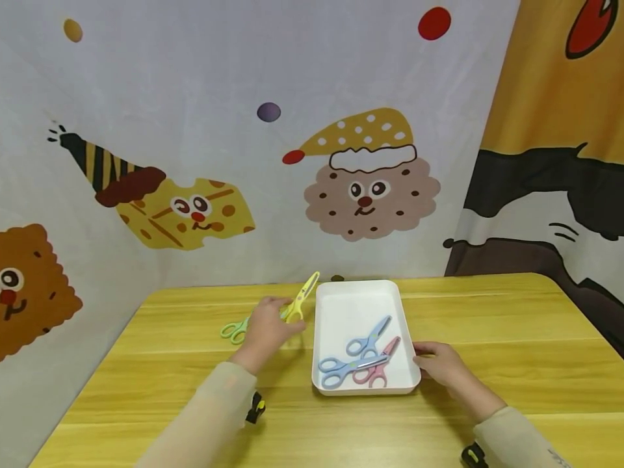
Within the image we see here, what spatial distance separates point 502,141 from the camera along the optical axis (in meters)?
0.521

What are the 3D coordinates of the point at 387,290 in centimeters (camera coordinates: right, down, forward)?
(17.6, 14.4, 69.6)

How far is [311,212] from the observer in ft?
2.050

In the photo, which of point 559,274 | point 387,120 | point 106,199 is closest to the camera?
point 387,120

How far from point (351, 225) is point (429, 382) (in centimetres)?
36.2

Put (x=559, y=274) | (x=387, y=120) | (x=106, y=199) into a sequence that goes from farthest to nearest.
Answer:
(x=559, y=274) → (x=106, y=199) → (x=387, y=120)

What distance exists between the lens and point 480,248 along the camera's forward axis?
2.296 feet

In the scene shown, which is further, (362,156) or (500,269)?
(500,269)

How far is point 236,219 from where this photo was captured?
2.101ft

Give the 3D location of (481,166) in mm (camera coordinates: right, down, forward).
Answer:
(320, -141, 553)

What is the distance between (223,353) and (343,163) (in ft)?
1.570

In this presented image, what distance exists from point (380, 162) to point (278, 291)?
0.412 meters

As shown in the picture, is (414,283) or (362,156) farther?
(414,283)

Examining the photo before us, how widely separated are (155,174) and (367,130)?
15.48 inches

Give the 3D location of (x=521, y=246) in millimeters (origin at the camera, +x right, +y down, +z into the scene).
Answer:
(502, 33, 697)

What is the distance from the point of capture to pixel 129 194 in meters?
0.609

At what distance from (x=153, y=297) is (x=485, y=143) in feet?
2.682

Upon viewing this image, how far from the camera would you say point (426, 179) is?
1.864 ft

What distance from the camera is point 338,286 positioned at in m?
0.722

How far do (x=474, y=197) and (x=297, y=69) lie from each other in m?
0.418

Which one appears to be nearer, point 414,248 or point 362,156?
point 362,156

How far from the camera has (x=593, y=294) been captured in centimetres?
62.4

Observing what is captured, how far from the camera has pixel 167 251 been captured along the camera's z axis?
72.0 centimetres
